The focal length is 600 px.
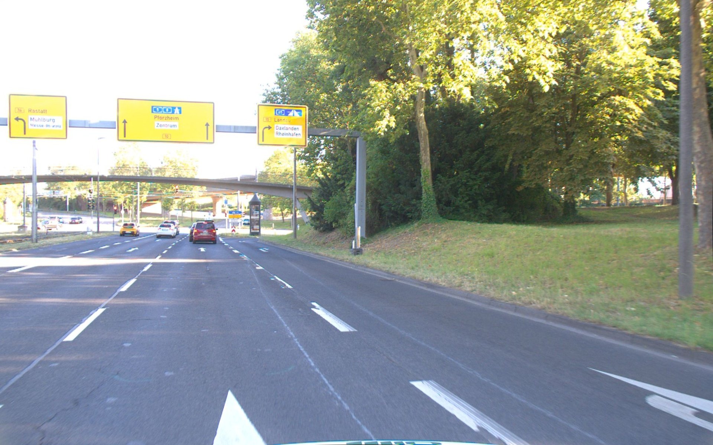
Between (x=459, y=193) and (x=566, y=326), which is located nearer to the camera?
(x=566, y=326)

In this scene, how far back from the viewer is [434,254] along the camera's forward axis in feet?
70.1

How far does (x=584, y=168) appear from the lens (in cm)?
2636

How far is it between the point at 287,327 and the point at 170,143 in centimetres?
2401

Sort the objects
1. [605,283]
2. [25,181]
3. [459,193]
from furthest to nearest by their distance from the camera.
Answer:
[25,181] > [459,193] > [605,283]

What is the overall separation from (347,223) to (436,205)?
914 centimetres

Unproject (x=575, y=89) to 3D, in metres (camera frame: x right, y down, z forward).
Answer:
(9.88, -5.76, 27.86)

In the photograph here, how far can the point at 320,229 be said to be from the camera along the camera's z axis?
44912mm

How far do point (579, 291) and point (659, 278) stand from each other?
147 cm

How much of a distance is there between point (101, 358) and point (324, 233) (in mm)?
38627

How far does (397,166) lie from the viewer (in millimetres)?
36105

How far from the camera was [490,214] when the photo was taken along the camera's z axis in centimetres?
3172

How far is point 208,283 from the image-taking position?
15.7 meters

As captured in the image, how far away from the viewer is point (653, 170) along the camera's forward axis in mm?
28717

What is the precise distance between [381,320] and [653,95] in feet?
76.7

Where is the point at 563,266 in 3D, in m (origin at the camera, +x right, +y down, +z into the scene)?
(4.96, 1.12, 14.77)

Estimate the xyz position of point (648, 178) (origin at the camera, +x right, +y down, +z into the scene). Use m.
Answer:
(13.54, -1.81, 28.33)

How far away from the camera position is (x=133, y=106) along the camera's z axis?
28279 millimetres

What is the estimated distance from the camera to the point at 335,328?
8909mm

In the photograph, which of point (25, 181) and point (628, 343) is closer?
point (628, 343)

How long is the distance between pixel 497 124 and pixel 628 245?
19.4 meters

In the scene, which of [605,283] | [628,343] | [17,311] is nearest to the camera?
[628,343]

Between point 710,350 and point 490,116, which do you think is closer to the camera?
point 710,350
